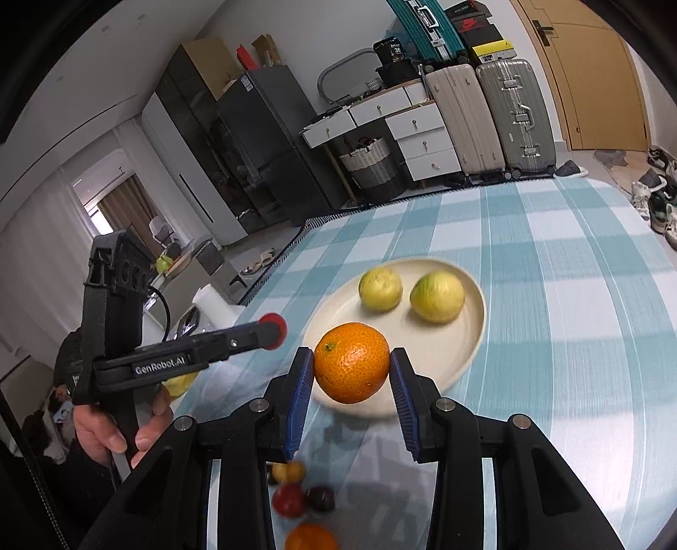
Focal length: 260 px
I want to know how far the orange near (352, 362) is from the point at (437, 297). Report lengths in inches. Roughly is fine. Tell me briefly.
They're about 5 in apart.
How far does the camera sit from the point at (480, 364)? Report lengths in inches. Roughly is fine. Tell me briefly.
8 in.
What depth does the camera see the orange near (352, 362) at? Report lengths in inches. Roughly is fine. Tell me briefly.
Roughly 4 in.
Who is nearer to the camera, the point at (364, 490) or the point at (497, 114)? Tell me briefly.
I'd say the point at (364, 490).
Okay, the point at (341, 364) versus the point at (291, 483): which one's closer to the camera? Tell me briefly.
I'd say the point at (341, 364).
